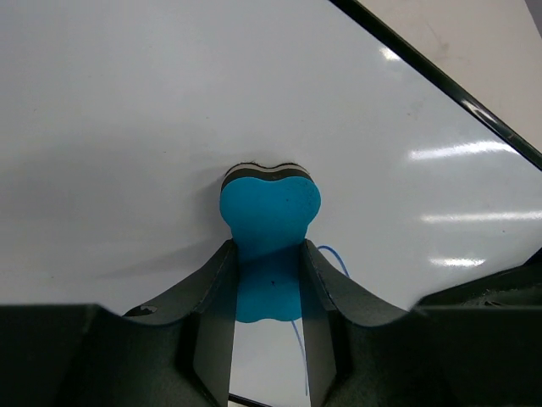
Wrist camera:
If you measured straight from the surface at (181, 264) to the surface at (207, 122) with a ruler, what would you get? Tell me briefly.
approx 2.6 inches
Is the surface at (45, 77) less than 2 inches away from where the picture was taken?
No.
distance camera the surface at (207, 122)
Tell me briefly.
Its depth is about 5.0 inches.
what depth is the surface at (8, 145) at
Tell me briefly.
I'd estimate 5.0 inches.
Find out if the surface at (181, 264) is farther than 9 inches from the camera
No.
